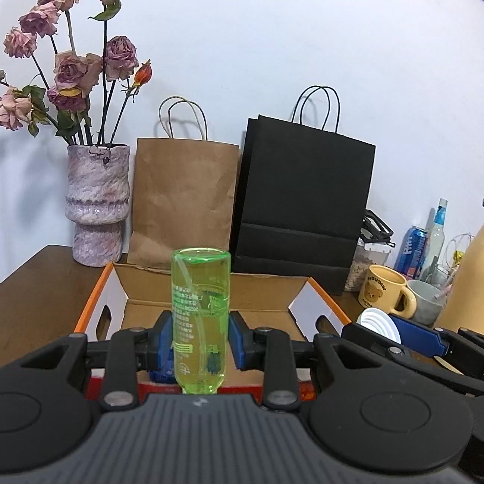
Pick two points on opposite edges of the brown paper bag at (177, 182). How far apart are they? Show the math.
Physical size ≈ 20.6 cm
Endpoints: (134, 178), (234, 189)
Apparent size = √((234 - 134)² + (189 - 178)²) = 101 px
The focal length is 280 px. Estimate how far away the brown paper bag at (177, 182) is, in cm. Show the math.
Depth = focal length × physical size / apparent size = 280 × 20.6 / 101 = 57.1 cm
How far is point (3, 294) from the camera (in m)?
0.39
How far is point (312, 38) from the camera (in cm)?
46.5
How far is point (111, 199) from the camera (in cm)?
49.6
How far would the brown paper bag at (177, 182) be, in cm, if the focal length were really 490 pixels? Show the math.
Depth = focal length × physical size / apparent size = 490 × 20.6 / 101 = 99.9 cm
